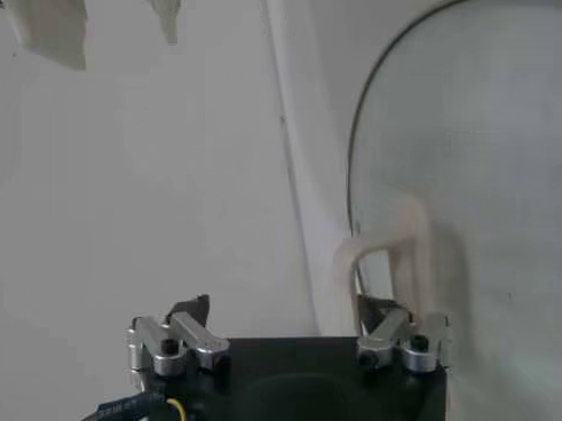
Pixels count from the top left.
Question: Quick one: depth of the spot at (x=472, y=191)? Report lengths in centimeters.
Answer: About 18.7 cm.

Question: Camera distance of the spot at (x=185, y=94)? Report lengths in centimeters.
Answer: About 48.7 cm.

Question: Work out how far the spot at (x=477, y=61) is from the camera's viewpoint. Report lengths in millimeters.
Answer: About 166 mm.

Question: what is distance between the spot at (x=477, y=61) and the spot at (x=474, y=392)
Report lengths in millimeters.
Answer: About 179 mm.

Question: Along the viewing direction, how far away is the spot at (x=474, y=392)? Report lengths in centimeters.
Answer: About 21.8 cm.

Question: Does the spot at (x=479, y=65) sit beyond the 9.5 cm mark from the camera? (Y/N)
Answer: Y.

